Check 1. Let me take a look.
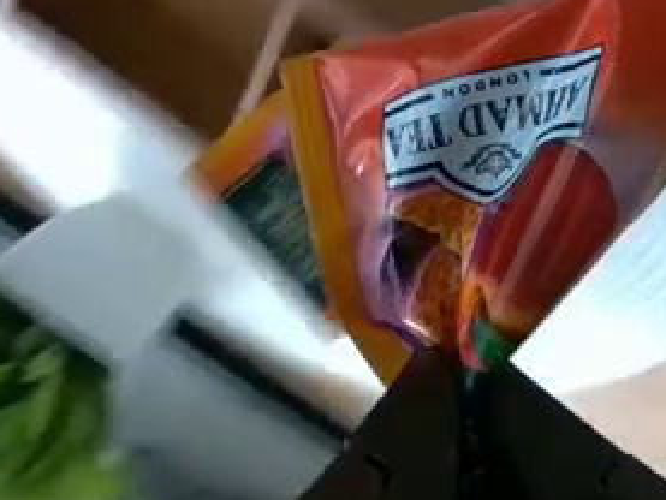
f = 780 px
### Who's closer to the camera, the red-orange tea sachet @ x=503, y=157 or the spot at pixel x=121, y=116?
red-orange tea sachet @ x=503, y=157

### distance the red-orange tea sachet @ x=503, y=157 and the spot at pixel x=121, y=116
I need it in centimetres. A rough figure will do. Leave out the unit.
26

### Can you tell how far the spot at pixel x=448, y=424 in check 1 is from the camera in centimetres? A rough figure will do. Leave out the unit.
8

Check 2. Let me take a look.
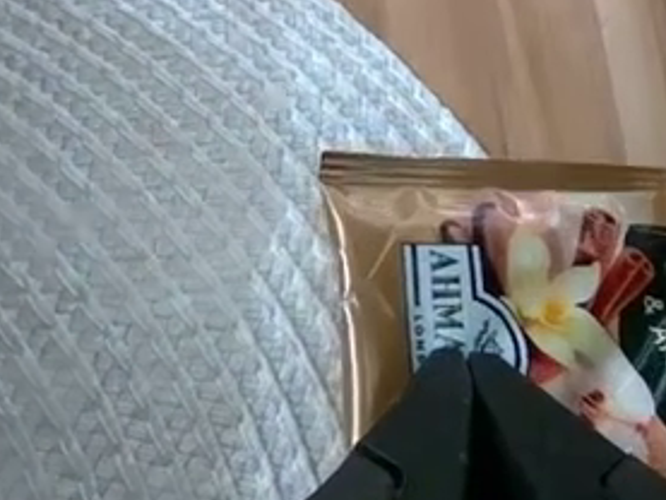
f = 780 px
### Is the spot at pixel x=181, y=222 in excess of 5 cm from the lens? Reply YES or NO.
YES

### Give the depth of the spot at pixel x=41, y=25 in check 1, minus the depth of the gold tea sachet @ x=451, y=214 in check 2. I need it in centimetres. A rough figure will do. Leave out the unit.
12

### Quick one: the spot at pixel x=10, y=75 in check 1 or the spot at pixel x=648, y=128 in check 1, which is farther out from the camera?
spot at pixel x=10, y=75 in check 1

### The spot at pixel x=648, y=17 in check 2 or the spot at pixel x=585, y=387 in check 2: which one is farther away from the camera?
spot at pixel x=648, y=17 in check 2

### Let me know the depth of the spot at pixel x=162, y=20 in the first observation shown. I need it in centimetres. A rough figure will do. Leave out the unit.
25

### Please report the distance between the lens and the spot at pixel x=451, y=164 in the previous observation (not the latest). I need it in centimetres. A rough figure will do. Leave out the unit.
9

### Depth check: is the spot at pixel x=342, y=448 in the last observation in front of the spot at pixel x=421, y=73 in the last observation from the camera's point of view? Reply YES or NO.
YES

